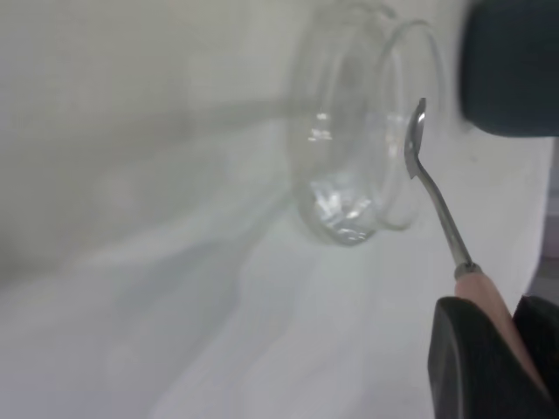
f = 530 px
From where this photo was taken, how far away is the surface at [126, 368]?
The camera is 13.3 cm from the surface at [126, 368].
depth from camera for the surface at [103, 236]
12.1 cm.
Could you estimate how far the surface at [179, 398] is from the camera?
15.2 cm, roughly.
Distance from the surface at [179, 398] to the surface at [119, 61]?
About 9.2 cm, straight-line.
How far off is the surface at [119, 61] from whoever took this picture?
About 11.7 cm.
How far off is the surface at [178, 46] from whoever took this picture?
13.0 cm, roughly.
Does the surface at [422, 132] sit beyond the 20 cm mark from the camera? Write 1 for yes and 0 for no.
1
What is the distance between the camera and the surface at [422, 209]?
The surface at [422, 209] sits about 29.6 cm away.
